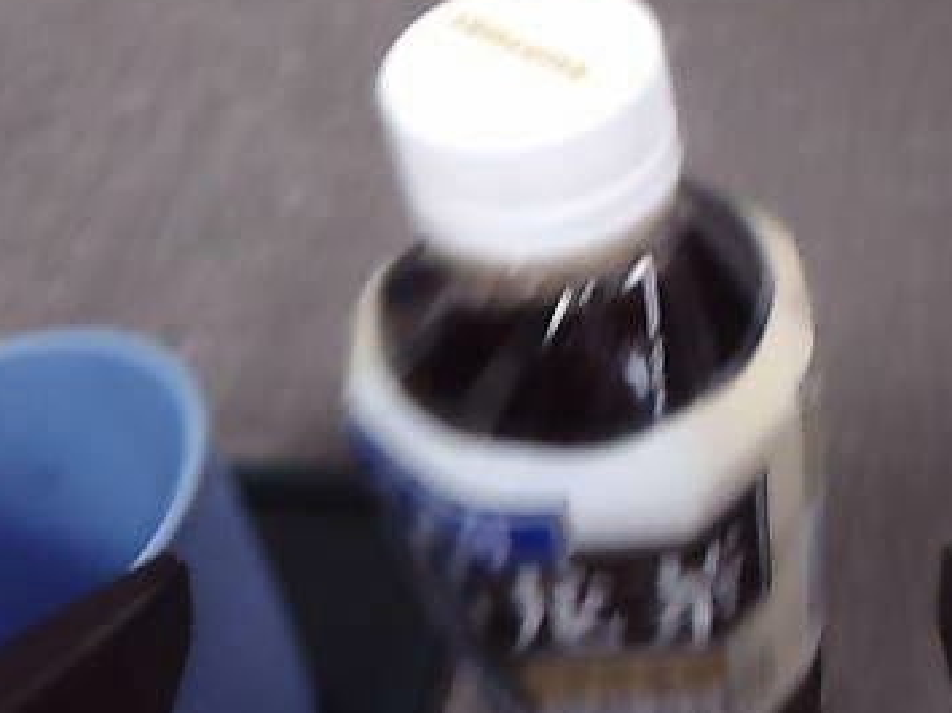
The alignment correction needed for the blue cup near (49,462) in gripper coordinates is 4 inches left and 2 inches down.
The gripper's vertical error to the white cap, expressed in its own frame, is 2 inches up.
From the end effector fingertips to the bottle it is 1 inch.
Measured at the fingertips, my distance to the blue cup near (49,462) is 7 inches.
